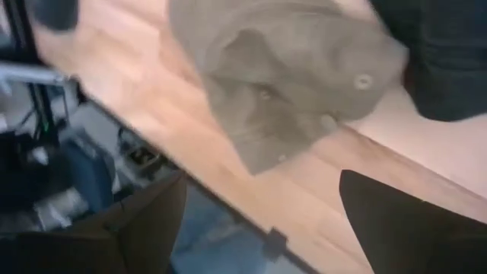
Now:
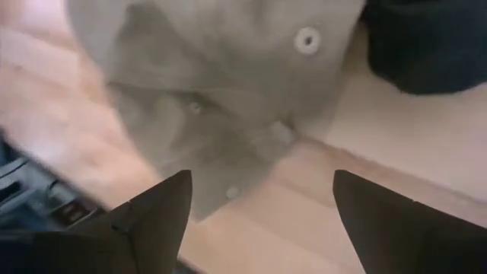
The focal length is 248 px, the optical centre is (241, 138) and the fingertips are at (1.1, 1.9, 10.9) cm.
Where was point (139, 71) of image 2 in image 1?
[233, 69]
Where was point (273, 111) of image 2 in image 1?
[325, 108]
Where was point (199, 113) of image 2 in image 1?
[267, 99]
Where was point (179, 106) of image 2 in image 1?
[252, 93]
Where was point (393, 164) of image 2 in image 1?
[405, 153]
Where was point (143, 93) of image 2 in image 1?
[229, 82]
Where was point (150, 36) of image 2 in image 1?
[249, 50]
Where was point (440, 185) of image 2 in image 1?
[437, 173]
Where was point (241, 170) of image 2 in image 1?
[291, 143]
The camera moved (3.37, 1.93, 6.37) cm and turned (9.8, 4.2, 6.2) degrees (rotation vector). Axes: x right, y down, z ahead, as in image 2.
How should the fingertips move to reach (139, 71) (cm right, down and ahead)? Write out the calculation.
In image 1: (233, 69)
Lens distortion: small
Corrected for the turn = (233, 69) rotated by (-9.8, -4.2, -6.2) degrees = (210, 115)
Disparity in x = 210 - 139 = 71 px
Pixels from centre = 210 - 241 = -31 px
Depth = (focal length × move right - pixels from centre × move ahead) / disparity = (248 × 3.37 - (-31) × 6.37) / 71 = (835.76 - (-197.47)) / 71 = 1033.23 / 71 = 14.6 cm
Right of the camera = (x - centre x) × depth / focal length = (139 - 241) × 14.6 / 248 = -6.0 cm
Down from the camera = (y - centre y) × depth / focal length = (71 - 138) × 14.6 / 248 = -3.9 cm
Offset = (right, down, depth) - fingertips = (-6.0, -3.9, 14.6) - (1.1, 1.9, 10.9) = (-7.1, -5.8, 3.7) cm
Between the fingers? no
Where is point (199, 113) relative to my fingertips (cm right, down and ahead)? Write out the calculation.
In image 1: (267, 99)
Lens distortion: small
Corrected for the turn = (267, 99) rotated by (-9.8, -4.2, -6.2) degrees = (246, 140)
Disparity in x = 246 - 199 = 47 px
Pixels from centre = 246 - 241 = 5 px
Depth = (focal length × move right - pixels from centre × move ahead) / disparity = (248 × 3.37 - 5 × 6.37) / 47 = (835.76 - 31.85) / 47 = 803.91 / 47 = 17.1 cm
Right of the camera = (x - centre x) × depth / focal length = (199 - 241) × 17.1 / 248 = -2.9 cm
Down from the camera = (y - centre y) × depth / focal length = (113 - 138) × 17.1 / 248 = -1.7 cm
Offset = (right, down, depth) - fingertips = (-2.9, -1.7, 17.1) - (1.1, 1.9, 10.9) = (-4.0, -3.6, 6.2) cm
Between the fingers? no
